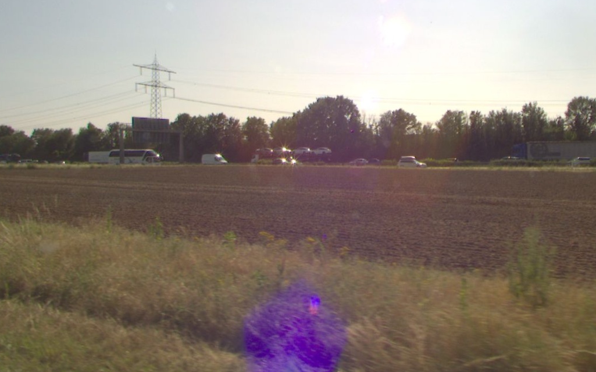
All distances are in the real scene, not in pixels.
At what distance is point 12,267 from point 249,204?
551 inches

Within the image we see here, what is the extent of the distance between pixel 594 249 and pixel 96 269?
29.7 feet

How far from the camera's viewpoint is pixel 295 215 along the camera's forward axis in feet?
56.9

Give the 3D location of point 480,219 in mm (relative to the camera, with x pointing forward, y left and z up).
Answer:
(16172, -5279, -920)

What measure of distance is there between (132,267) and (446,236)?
25.6 feet

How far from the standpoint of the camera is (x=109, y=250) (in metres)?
8.20

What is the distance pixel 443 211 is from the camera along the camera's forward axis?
1859 centimetres

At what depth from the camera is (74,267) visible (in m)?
7.40

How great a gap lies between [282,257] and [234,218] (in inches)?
350

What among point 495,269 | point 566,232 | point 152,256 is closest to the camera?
point 152,256

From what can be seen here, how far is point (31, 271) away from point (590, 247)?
10.0m

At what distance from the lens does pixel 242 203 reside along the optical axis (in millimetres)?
22202

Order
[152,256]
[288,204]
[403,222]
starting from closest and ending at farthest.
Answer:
1. [152,256]
2. [403,222]
3. [288,204]

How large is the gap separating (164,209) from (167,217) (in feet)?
8.93

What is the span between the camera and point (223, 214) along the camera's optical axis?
17371 millimetres

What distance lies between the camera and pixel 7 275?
7.35 m

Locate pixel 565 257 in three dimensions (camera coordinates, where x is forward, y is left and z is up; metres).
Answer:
(10.19, -4.90, -1.25)

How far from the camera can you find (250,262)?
23.2ft

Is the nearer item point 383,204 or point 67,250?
point 67,250

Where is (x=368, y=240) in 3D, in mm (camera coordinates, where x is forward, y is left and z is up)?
(12255, -1533, -1116)

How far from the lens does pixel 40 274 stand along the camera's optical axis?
744 centimetres

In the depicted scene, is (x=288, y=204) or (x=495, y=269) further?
(x=288, y=204)

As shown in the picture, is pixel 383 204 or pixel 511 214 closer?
pixel 511 214
